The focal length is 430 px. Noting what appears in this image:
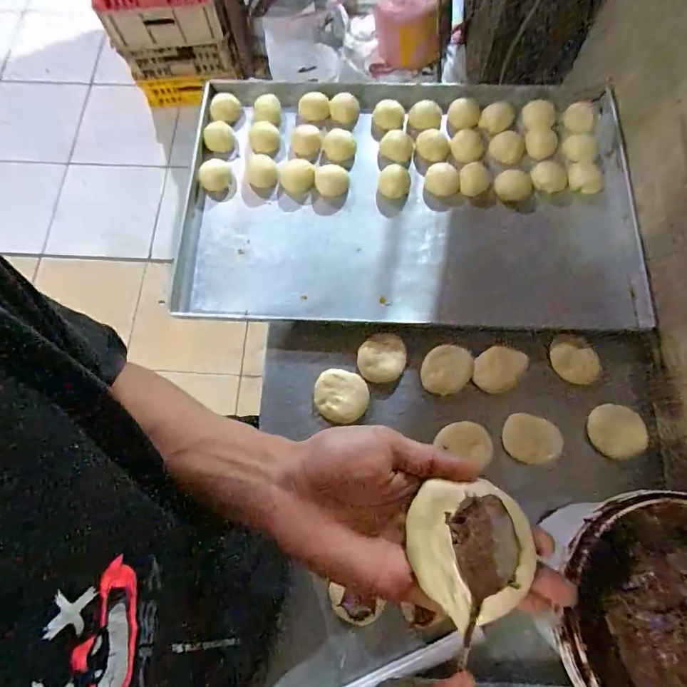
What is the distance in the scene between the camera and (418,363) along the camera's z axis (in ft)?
2.061

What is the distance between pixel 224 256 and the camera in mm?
702

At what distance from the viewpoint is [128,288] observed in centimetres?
163.4

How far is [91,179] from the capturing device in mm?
1711

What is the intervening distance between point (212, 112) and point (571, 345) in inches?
28.33

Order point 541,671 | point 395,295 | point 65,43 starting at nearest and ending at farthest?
point 541,671
point 395,295
point 65,43

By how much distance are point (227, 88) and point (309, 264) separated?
37.0 cm

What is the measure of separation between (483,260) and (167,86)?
168.7 centimetres

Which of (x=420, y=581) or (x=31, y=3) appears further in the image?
(x=31, y=3)

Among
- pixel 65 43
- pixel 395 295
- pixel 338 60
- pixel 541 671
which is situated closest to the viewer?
pixel 541 671

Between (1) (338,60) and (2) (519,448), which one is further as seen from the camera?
(1) (338,60)

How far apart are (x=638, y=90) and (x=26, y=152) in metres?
2.149

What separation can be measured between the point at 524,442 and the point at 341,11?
1.134 meters

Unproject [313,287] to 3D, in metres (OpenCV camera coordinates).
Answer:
(-0.046, -0.087, 0.671)

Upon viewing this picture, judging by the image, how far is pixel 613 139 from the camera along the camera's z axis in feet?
2.457

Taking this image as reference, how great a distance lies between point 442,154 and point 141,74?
154.6cm

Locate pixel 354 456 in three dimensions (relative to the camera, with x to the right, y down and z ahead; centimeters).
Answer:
(0.6, 6.5, 25.0)

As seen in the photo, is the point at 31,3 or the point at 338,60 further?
the point at 31,3

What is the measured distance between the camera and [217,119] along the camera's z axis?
777 millimetres

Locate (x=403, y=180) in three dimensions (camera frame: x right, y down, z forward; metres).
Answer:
(0.099, -0.268, 0.715)

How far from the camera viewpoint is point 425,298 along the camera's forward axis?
0.665m

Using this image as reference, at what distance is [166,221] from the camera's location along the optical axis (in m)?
1.650

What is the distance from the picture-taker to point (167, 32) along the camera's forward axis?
1.526m
